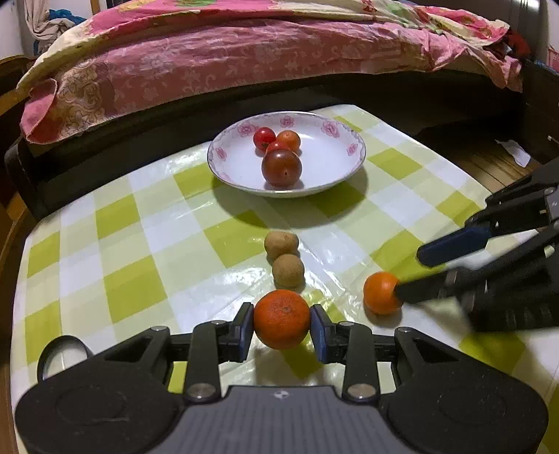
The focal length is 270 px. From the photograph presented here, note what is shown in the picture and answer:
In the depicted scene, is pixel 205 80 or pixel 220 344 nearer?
pixel 220 344

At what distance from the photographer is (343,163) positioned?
31.2 centimetres

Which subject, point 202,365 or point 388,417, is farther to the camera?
point 202,365

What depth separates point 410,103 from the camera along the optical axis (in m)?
0.541

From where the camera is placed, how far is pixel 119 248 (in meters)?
0.246

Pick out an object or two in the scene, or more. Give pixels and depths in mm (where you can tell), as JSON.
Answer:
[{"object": "plate", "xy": [337, 176]}, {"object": "dark red round fruit", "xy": [281, 166], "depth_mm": 270}, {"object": "bed", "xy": [243, 65], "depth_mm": 346}, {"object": "larger tangerine", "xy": [281, 320], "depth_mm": 137}, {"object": "small orange tomato", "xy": [288, 139], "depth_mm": 324}]

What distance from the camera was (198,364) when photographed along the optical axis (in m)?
0.070

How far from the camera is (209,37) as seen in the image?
1.027 ft

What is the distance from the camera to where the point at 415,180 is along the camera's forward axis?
30.2 cm

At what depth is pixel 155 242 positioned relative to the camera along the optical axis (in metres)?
0.252

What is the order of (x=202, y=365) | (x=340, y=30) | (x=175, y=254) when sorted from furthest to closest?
(x=340, y=30) > (x=175, y=254) > (x=202, y=365)

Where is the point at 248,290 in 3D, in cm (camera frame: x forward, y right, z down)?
(21.3, -2.5, 5.1)

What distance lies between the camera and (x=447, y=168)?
0.314 meters

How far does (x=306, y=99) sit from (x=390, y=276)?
1.126 ft

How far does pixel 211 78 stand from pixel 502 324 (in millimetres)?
401

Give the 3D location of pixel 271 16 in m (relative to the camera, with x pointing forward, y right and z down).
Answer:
(0.346, -0.013, -0.346)

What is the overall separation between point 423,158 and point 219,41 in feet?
1.090

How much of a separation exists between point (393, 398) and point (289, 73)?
1.467 ft
